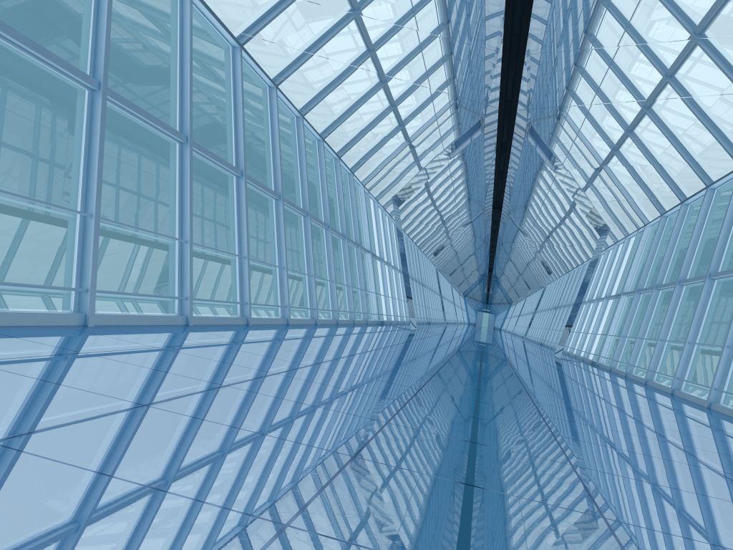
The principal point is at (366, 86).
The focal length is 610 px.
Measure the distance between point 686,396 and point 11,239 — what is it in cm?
4154

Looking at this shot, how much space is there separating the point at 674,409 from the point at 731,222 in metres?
5.33

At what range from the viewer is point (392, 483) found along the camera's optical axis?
231 centimetres

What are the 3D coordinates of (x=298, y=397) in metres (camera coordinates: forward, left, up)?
(3.74, 0.42, -1.92)

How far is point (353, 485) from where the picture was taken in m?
2.18

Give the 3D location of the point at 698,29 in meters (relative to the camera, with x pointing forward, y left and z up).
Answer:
(6.44, -3.53, 0.60)

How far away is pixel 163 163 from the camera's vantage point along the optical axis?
1455 inches

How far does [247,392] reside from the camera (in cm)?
360

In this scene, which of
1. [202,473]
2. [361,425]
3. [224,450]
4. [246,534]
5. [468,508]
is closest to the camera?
[246,534]

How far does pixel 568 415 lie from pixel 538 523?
3595 millimetres

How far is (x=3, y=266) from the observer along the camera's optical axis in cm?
3929

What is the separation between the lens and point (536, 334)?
1444 inches

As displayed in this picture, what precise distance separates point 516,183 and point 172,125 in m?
29.6

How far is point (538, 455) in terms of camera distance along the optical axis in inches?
132

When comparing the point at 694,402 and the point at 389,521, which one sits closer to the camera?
the point at 389,521

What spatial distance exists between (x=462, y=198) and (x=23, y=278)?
33.8 metres

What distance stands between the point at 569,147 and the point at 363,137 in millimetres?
5017

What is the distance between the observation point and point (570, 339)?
1930 cm

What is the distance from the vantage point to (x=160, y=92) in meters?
40.9

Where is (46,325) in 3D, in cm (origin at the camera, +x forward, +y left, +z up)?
(489, 259, -193)

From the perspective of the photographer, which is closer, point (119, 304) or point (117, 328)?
point (117, 328)

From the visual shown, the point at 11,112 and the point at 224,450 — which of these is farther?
the point at 11,112

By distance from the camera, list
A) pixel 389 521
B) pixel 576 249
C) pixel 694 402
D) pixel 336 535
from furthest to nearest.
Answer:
pixel 576 249 → pixel 694 402 → pixel 389 521 → pixel 336 535
